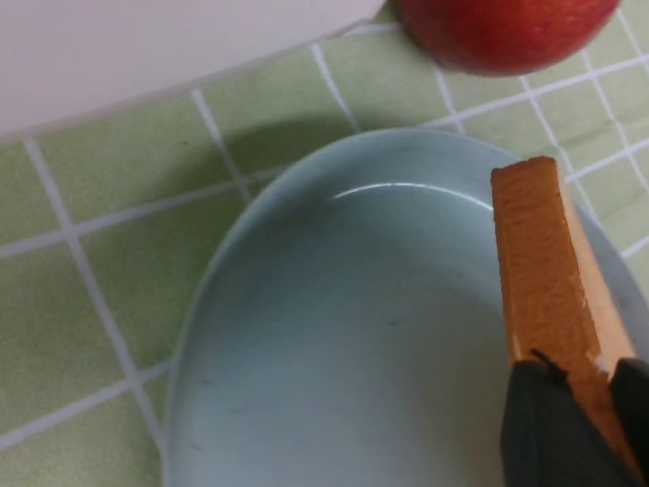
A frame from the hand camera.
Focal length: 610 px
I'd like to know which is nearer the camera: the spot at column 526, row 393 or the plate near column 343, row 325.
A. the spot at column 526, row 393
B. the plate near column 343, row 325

A.

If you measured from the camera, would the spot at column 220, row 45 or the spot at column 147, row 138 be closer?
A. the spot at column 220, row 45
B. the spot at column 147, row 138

A.

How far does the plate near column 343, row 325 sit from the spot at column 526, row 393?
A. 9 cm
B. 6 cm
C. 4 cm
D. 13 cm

A.

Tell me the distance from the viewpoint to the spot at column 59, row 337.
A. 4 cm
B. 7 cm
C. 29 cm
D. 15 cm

D.

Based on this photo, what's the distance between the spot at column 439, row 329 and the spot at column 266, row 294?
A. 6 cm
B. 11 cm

A.

